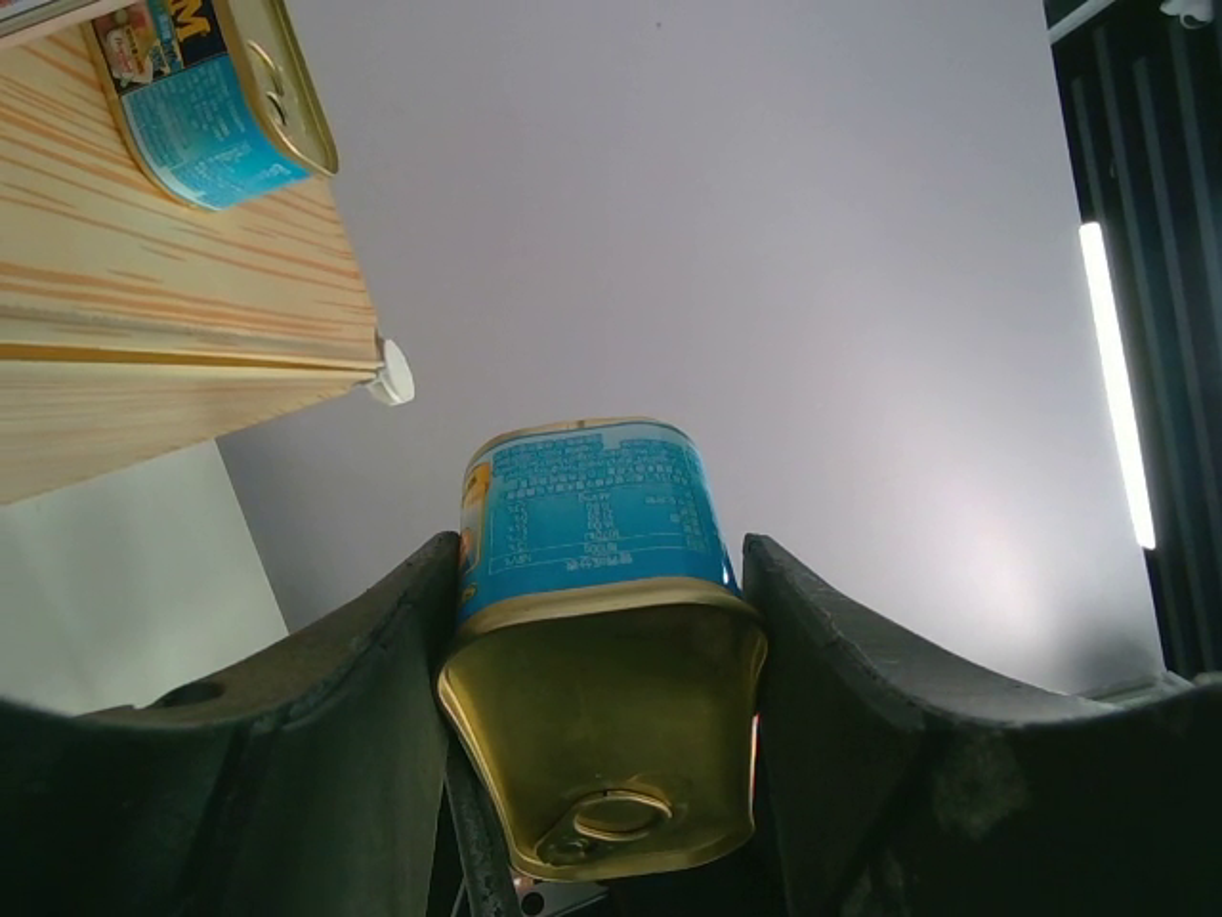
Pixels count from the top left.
How far is the gold tin at pixel x=596, y=682 from where the picture was taken?
(1) 6.1 cm (2) 12.3 cm

(2)

The gold tin at pixel x=596, y=682: how long?
(1) 90.8 cm (2) 9.5 cm (3) 42.7 cm (4) 20.1 cm

(2)

How far should the jaws open to grab the gold tin at pixel x=596, y=682?
(1) 5.0 cm (2) 8.9 cm

(1)

